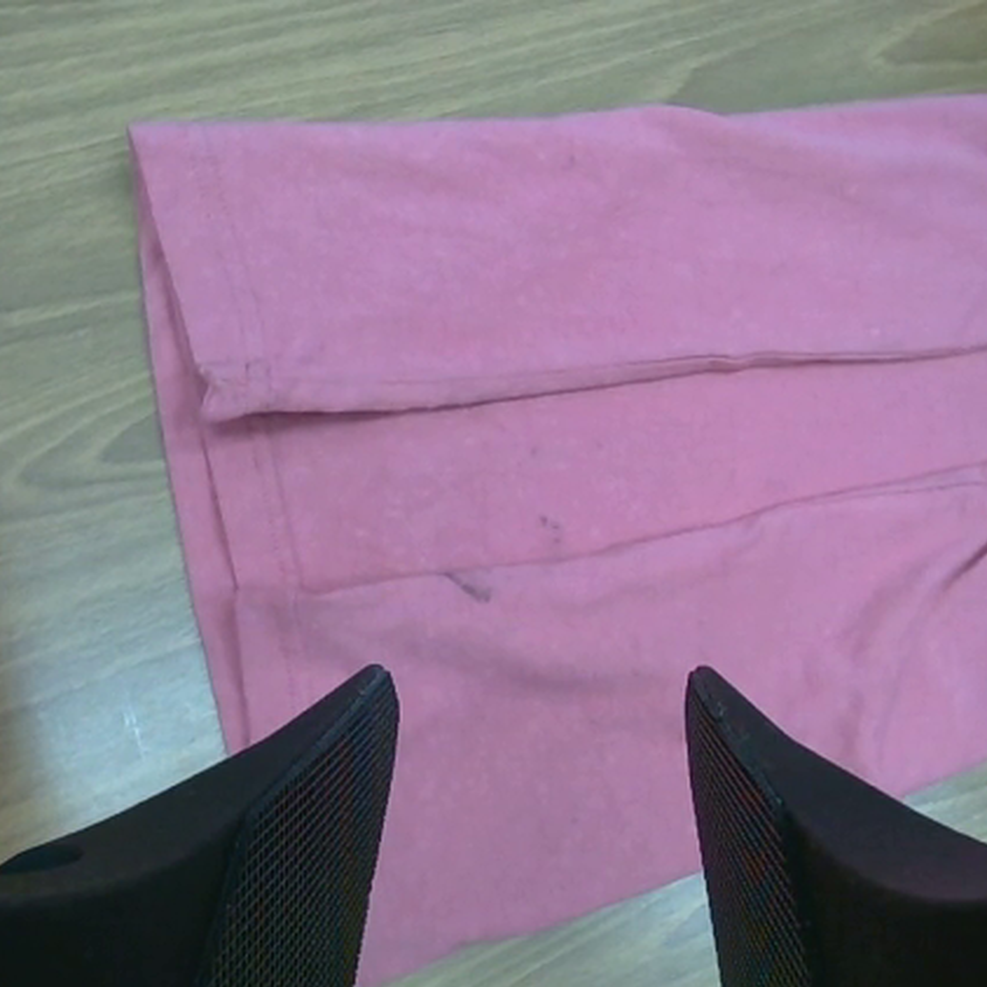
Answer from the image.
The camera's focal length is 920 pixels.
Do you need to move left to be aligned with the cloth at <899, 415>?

Nope

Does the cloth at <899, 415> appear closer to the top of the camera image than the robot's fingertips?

Yep

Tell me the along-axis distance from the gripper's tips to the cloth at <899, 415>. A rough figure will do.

Around 20 centimeters

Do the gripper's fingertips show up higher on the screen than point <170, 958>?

Yep

